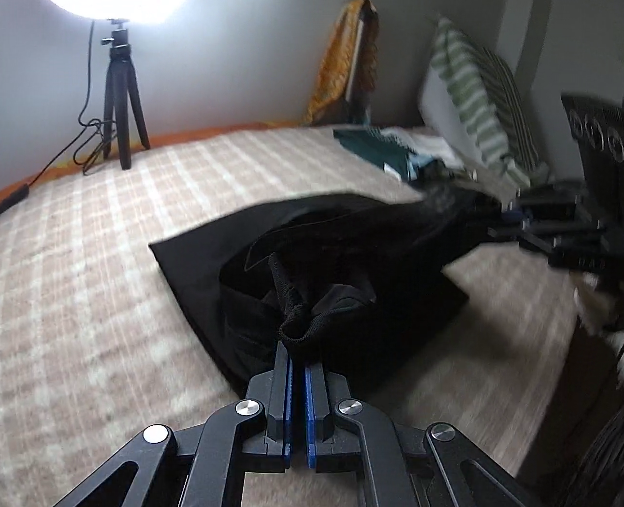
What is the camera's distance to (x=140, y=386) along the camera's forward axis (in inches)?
5.67

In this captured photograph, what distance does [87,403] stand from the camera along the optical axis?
124 mm

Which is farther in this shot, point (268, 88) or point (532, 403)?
point (268, 88)

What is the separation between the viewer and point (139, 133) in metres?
0.375

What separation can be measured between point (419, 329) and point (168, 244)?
0.216 meters

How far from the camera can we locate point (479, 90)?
2.063ft

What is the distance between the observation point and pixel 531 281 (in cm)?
30.9

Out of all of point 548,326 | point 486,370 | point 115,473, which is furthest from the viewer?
point 548,326

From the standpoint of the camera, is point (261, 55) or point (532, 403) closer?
point (532, 403)

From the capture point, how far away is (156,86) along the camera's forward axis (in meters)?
0.383

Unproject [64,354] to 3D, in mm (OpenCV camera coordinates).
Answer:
(-169, 67, 141)

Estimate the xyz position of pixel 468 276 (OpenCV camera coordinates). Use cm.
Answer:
(16.6, 2.2, 28.3)

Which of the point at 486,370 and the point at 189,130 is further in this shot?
the point at 189,130

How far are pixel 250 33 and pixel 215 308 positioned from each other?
0.494 m

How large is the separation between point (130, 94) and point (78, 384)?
381 millimetres

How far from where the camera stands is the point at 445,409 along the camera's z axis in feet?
0.549

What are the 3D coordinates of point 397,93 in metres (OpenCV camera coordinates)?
(0.241, -0.449, 0.716)

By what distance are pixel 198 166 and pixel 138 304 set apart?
0.231m

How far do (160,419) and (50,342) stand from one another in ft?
0.351

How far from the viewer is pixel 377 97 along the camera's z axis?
0.687 m

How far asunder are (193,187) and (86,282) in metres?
0.169

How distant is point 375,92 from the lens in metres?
0.675

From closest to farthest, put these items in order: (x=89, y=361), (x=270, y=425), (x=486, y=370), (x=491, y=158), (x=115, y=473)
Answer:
(x=115, y=473) → (x=270, y=425) → (x=89, y=361) → (x=486, y=370) → (x=491, y=158)
